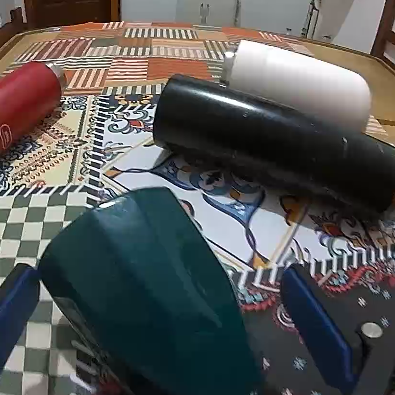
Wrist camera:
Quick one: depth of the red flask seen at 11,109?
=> 20.9cm.
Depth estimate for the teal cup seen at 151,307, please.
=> 8.7cm.
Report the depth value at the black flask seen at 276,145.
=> 19.4cm.
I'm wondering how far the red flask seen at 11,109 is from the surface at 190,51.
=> 82.3cm.
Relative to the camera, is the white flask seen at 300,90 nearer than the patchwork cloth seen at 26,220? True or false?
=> False.
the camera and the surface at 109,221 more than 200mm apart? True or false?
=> False.
